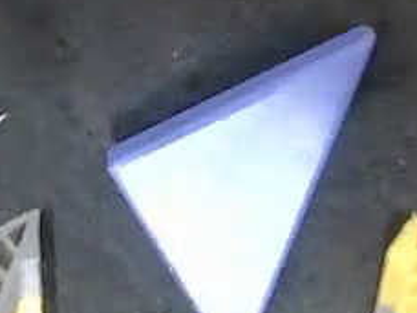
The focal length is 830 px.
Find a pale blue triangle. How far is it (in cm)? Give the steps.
Location: (245, 182)
Edge pixels: (141, 132), (307, 200)
Size in the image = √((307 − 141)² + (200 − 132)²) = 179 px
Real size ≈ 3.1 cm
Depth = focal length × real size / size in the image = 830 × 3.1 / 179 = 14.4 cm
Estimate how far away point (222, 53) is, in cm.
14.4
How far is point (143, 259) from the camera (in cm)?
16.3
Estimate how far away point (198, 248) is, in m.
0.149
